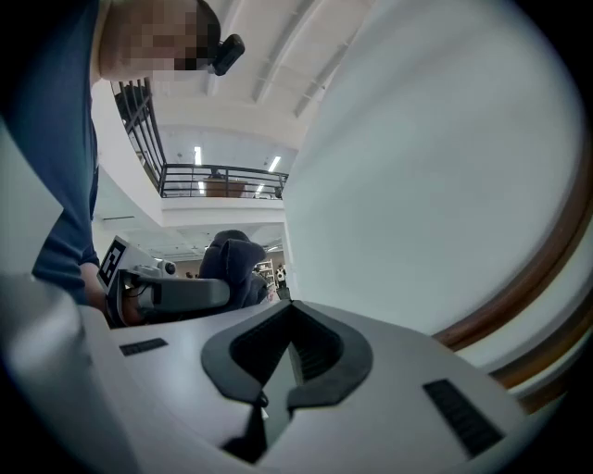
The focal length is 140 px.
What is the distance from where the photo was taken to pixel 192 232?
10.257 feet

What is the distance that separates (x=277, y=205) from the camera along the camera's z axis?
308.6cm

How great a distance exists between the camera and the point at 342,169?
0.524 metres

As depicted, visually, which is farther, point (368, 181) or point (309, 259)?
point (309, 259)

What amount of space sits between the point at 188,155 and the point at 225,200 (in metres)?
3.681

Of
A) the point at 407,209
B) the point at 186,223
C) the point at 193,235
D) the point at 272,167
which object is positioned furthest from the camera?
the point at 272,167

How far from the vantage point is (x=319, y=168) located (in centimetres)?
63.4

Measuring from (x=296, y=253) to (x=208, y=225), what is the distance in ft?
7.196

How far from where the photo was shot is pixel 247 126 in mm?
3671

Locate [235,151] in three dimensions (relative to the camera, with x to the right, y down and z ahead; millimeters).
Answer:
(-2280, -3115, 4582)

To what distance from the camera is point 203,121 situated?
9.690 ft

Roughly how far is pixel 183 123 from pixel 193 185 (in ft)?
7.343

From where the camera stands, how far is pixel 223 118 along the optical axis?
3223 millimetres

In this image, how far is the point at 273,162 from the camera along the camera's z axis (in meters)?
5.689

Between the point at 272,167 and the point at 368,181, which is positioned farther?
the point at 272,167

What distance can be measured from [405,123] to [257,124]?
198.44 inches

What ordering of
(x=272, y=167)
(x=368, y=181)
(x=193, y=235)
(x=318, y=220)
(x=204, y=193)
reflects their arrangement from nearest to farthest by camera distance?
(x=368, y=181), (x=318, y=220), (x=204, y=193), (x=193, y=235), (x=272, y=167)

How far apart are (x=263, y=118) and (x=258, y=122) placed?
0.234 metres

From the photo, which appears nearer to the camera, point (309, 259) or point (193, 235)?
point (309, 259)

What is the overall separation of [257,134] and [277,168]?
2202 millimetres

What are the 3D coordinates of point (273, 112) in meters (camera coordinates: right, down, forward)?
(-0.792, -4.241, 3.944)

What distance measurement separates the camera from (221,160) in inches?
188.45

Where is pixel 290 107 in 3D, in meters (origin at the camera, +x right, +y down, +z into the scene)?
(-0.216, -4.481, 3.971)
